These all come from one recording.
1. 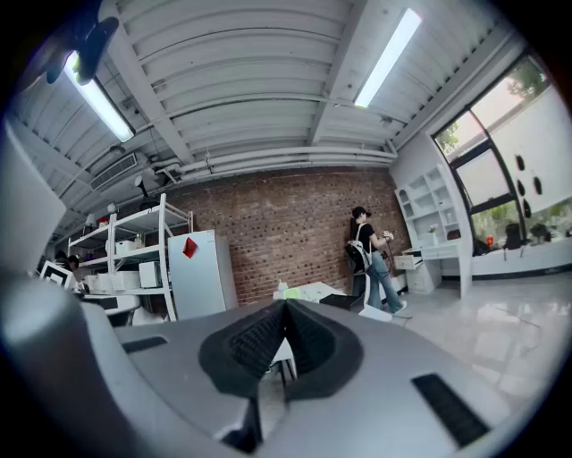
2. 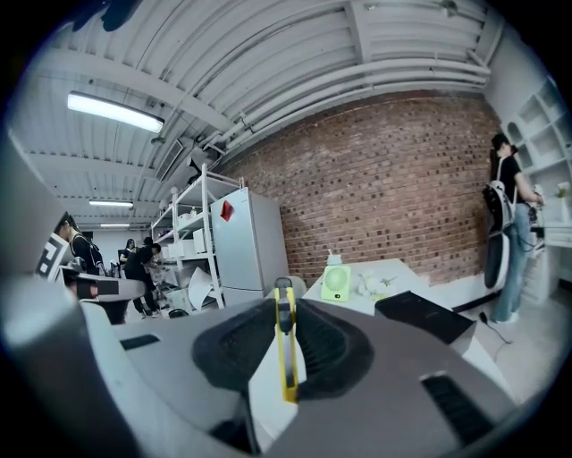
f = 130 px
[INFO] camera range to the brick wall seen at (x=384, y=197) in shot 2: 1.12 m.
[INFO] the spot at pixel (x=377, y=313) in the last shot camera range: 0.32 m.
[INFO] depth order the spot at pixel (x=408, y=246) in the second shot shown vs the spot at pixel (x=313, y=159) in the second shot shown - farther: The spot at pixel (x=313, y=159) in the second shot shown.
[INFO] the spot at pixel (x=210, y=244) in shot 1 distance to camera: 1.17 m.
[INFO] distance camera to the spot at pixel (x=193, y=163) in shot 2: 1.67 m.
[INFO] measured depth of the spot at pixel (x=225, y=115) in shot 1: 1.30 m.
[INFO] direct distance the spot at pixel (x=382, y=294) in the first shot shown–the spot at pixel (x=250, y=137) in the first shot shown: 3.29 m.
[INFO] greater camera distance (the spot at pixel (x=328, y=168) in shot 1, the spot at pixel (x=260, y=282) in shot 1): The spot at pixel (x=328, y=168) in shot 1.
